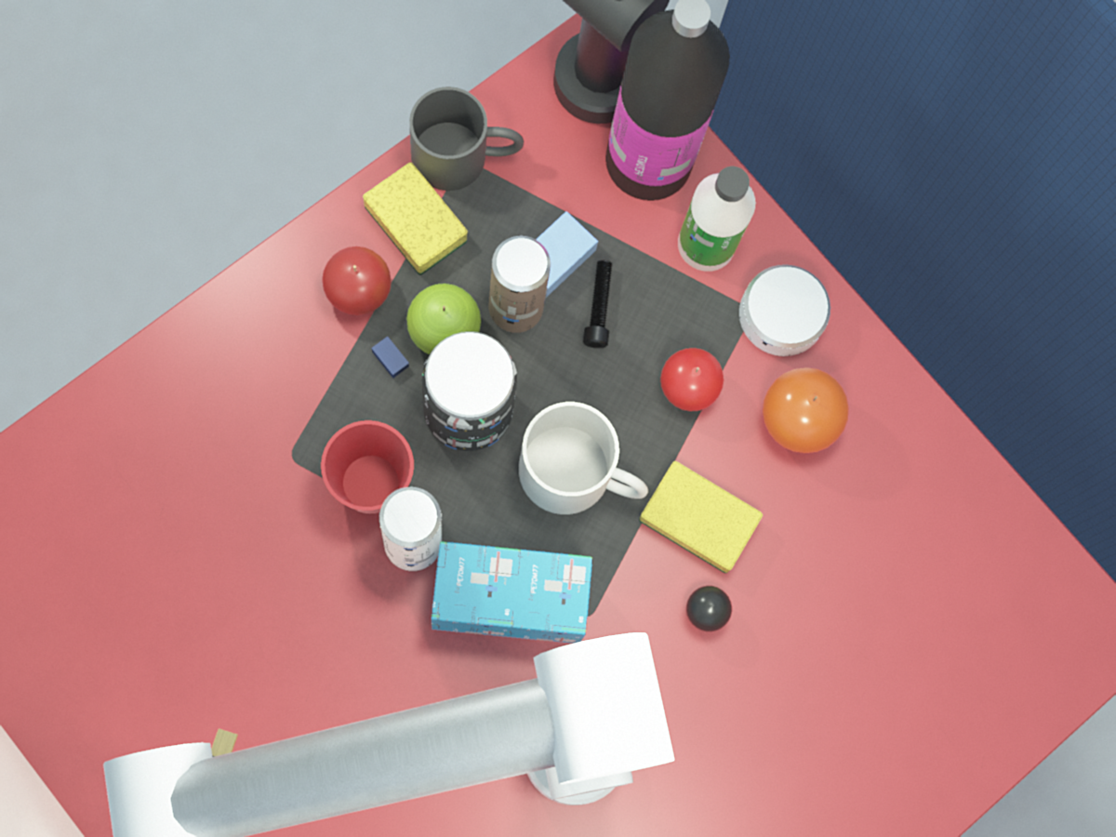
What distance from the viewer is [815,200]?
229.1cm

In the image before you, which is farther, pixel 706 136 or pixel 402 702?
pixel 706 136

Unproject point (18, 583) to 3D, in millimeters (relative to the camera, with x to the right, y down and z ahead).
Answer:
(-496, 152, 1574)

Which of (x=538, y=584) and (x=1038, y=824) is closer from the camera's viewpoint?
(x=538, y=584)

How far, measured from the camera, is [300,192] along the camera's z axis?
95.83 inches

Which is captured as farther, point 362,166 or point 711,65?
point 362,166

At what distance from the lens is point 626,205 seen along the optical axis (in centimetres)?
170.5

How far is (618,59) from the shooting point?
1628 mm

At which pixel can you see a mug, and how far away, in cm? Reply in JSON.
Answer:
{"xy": [452, 135], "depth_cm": 170.7}

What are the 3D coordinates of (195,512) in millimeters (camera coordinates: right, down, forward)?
(-339, 88, 1601)

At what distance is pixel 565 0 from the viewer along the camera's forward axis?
1556 mm

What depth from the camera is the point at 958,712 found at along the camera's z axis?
63.02 inches

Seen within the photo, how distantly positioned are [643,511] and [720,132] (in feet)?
3.108

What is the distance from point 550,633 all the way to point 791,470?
0.294 metres

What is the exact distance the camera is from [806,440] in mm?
1597

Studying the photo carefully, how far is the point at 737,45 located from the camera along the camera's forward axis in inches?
85.80

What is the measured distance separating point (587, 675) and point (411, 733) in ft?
0.412

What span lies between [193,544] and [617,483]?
1.308ft
